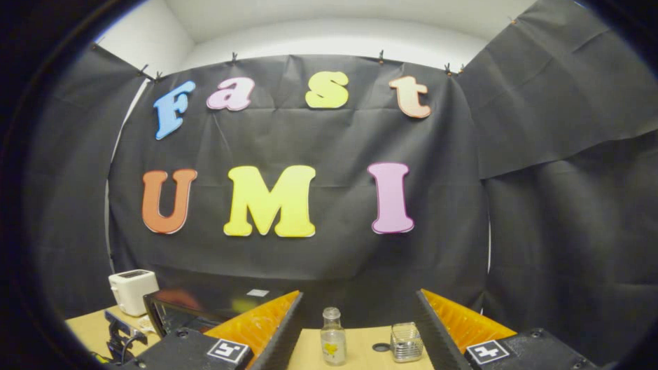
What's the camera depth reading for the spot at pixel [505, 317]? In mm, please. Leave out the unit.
496

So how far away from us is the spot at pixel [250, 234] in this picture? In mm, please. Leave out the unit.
787

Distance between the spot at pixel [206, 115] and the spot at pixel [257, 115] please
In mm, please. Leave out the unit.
257

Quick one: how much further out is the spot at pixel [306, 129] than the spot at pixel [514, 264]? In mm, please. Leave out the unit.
364

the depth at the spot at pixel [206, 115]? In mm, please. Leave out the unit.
882

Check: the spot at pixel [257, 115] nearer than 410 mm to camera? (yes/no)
no

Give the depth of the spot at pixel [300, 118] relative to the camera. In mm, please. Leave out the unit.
929

